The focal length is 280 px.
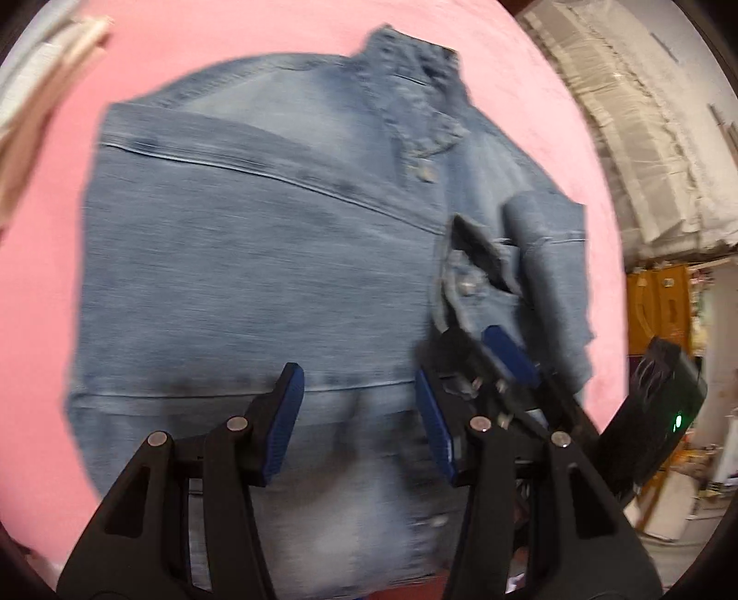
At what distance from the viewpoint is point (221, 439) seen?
0.231 ft

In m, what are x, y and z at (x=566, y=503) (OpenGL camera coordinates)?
(0.052, -0.052, -0.044)

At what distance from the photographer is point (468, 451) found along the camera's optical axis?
7.4 cm

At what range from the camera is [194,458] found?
0.064 metres

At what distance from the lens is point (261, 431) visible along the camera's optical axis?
0.079 metres

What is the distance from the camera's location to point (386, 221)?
23.6 centimetres

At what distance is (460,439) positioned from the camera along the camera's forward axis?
78 mm

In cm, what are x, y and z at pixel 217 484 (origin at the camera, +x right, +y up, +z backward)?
(-3.7, -4.7, -5.4)

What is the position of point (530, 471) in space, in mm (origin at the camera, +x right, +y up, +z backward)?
(53, -55, -67)

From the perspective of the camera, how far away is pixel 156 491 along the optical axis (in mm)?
45

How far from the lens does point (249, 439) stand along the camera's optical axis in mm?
75

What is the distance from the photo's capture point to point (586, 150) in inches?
19.22
